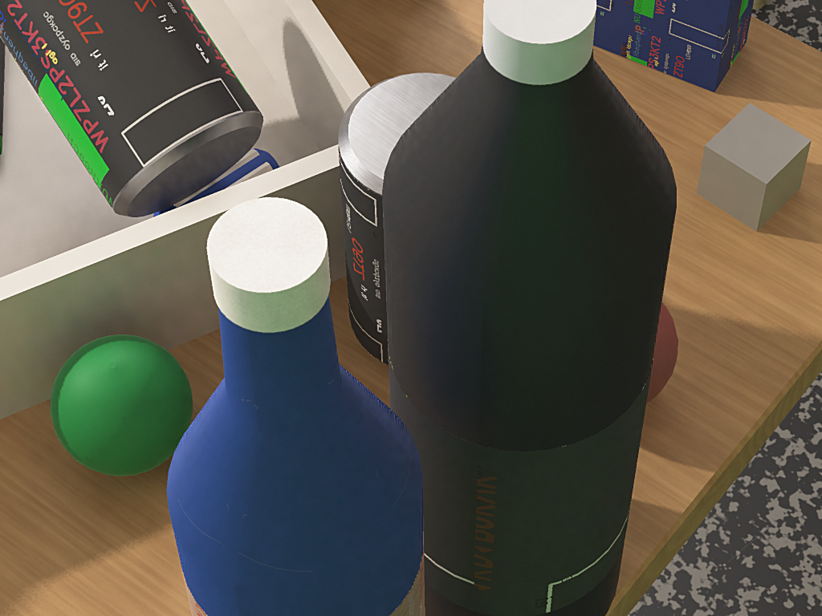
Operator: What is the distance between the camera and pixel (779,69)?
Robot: 926 mm
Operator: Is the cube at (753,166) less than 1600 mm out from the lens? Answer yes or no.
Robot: yes
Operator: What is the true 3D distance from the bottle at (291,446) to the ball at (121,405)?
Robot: 239 mm
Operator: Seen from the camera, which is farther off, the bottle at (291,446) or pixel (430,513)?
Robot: pixel (430,513)
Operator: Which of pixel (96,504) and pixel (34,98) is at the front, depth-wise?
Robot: pixel (96,504)
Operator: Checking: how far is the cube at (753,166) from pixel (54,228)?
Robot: 309 mm
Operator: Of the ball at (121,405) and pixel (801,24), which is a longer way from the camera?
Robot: pixel (801,24)
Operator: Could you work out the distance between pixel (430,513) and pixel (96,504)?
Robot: 175 mm
